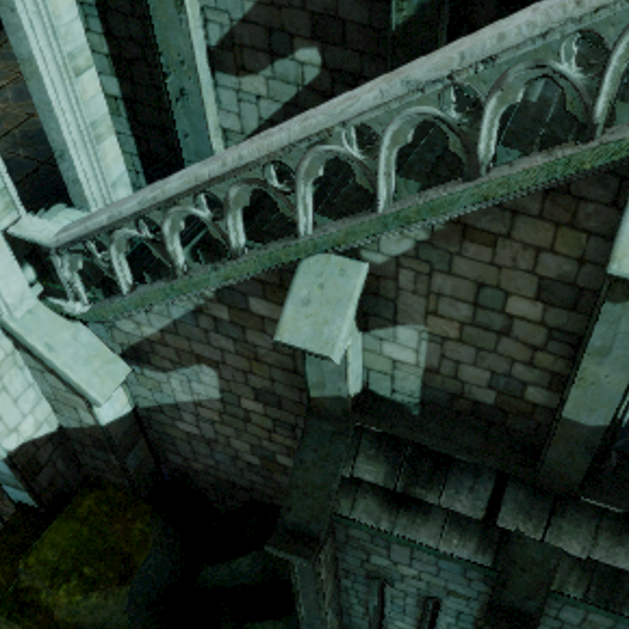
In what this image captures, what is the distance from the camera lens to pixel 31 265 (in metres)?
10.9

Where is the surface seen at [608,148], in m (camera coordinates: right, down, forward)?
(2.35, -1.33, 5.27)

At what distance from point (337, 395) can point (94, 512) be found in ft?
16.5

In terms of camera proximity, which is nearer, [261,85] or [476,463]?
[476,463]

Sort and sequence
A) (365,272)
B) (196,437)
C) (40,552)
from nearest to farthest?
(365,272), (40,552), (196,437)

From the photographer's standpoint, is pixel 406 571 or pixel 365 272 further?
pixel 406 571

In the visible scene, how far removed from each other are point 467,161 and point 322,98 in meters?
3.99

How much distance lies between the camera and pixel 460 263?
23.2 feet

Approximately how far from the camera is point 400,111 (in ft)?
20.1

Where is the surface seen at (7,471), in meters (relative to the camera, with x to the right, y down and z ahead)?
(-4.66, 2.53, 12.06)

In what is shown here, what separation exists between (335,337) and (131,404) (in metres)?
5.91

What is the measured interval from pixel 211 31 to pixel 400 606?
362 inches

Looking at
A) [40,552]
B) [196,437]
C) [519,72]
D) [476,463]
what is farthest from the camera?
[196,437]

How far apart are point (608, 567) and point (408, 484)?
280 cm

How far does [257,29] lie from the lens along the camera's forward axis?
941cm

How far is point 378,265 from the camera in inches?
301

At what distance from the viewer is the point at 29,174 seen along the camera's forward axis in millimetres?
14469

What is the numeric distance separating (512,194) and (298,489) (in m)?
5.35

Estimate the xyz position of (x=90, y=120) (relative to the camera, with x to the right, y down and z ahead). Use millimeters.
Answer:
(-3047, -2735, 11086)

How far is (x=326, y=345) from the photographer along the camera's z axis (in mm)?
7680

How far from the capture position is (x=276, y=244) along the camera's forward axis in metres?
8.08

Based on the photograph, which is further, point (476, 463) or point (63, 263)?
point (63, 263)

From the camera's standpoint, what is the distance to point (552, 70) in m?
5.22
